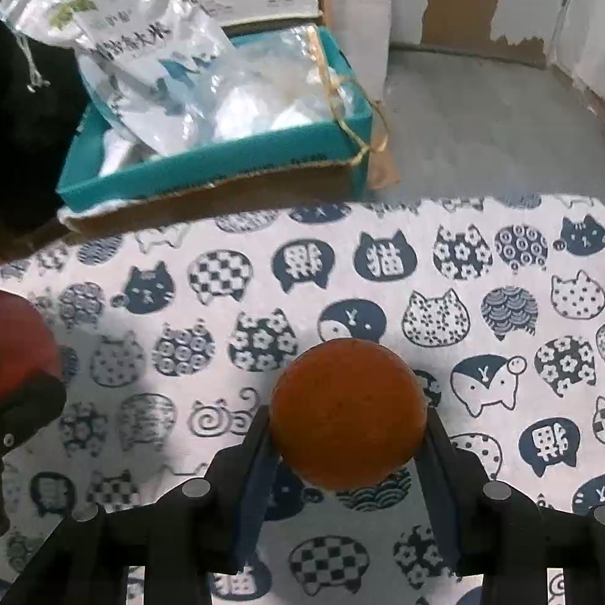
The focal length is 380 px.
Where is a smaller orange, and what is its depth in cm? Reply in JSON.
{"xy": [346, 409], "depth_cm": 9.4}
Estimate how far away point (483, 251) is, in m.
0.24
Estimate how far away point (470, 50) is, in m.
1.20
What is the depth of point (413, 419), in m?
0.10
